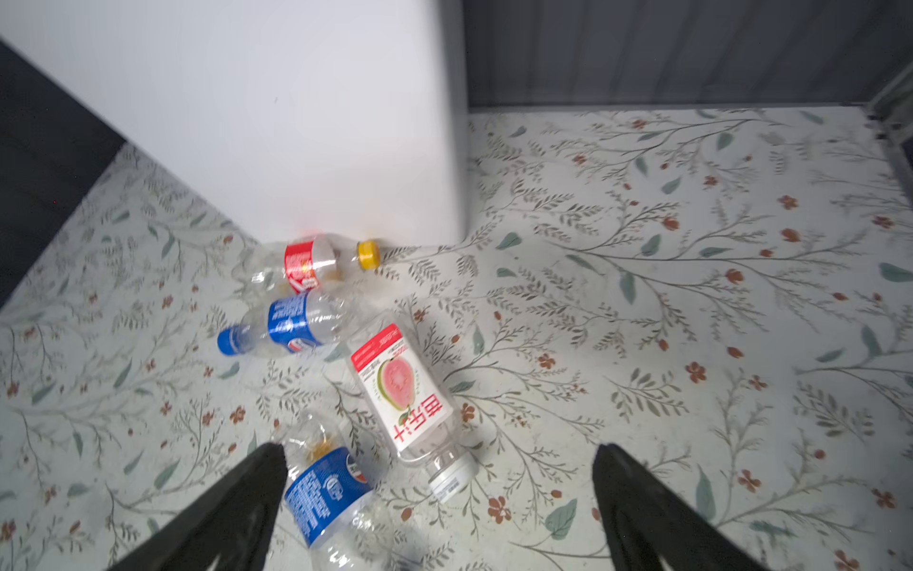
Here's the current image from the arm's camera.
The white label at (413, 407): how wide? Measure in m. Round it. 0.05m
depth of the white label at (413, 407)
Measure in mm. 268mm
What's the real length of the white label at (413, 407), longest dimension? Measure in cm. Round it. 9cm
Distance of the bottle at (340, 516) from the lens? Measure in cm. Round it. 23cm
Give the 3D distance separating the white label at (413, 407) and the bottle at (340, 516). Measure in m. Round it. 0.09m
